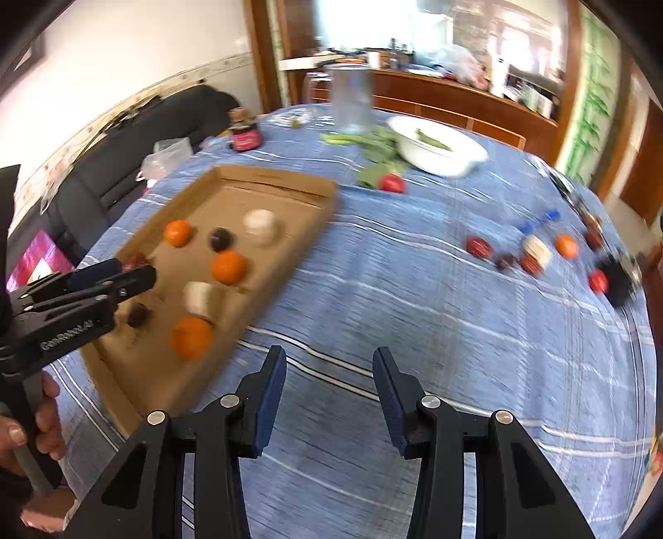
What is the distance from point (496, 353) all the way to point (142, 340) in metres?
0.32

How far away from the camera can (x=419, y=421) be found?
69 mm

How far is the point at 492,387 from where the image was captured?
15.7cm

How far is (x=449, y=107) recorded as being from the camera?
0.65 meters

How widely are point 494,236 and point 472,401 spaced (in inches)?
7.58

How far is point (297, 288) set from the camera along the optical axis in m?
0.23

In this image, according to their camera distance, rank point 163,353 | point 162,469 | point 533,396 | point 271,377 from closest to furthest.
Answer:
point 162,469 → point 271,377 → point 533,396 → point 163,353

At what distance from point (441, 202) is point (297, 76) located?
3.804 feet

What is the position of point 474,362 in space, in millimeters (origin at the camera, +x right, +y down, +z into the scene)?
(117, 61, 172)

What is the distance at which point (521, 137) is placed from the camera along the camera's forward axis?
0.56 metres

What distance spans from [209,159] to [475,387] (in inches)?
20.91

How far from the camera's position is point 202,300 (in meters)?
0.19

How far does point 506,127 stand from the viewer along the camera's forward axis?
1.885ft

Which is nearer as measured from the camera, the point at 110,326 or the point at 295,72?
the point at 110,326

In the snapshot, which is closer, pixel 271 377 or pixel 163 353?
pixel 271 377

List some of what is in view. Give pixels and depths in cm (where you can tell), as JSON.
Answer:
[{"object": "desk", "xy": [456, 332], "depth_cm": 18.9}, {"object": "white bowl", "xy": [435, 145]}, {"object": "loose fruits", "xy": [535, 253], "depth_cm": 21.2}]

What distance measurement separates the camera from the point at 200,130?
0.96 metres

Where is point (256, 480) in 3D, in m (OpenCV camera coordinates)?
(-0.049, 0.134, 0.133)
